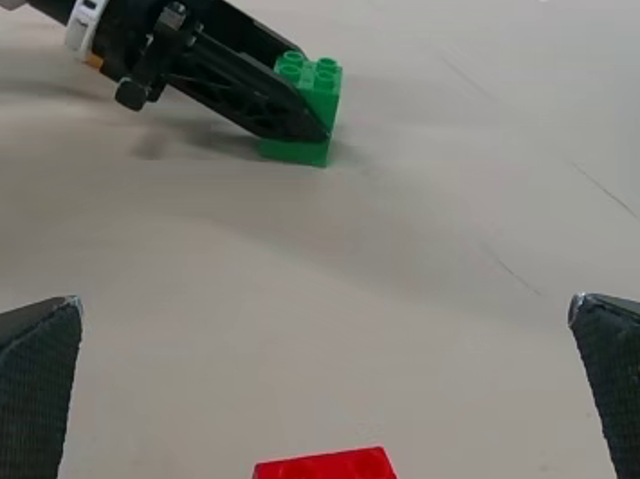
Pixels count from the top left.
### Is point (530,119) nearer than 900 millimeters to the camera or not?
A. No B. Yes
B

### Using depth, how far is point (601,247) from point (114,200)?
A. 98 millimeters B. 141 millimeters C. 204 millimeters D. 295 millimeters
C

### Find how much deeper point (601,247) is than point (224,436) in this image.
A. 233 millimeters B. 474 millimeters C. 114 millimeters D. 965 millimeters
C

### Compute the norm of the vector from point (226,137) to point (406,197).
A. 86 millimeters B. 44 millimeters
A

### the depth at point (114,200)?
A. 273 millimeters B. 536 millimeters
A

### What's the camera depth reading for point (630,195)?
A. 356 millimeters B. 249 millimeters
A

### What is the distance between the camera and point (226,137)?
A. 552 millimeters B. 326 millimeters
B

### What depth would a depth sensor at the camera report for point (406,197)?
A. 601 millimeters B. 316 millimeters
B

